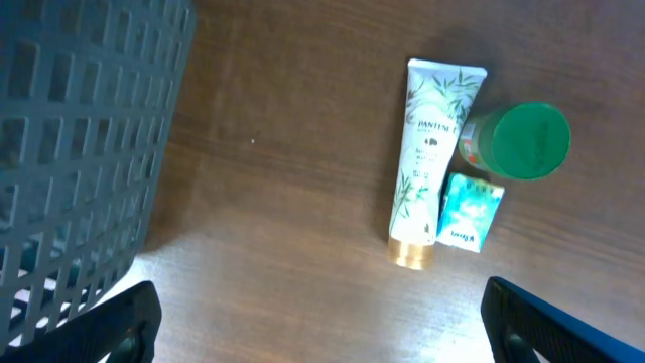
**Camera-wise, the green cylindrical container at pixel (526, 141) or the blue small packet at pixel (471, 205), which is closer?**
the green cylindrical container

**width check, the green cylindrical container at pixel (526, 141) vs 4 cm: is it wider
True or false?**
true

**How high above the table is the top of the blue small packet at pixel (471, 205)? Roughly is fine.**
3 cm

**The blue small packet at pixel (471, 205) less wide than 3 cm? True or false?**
false

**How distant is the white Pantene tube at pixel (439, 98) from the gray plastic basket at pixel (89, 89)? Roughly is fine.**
29 cm

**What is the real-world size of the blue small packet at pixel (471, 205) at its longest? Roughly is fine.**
7 cm

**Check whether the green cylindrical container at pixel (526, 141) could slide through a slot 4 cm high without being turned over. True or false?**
false

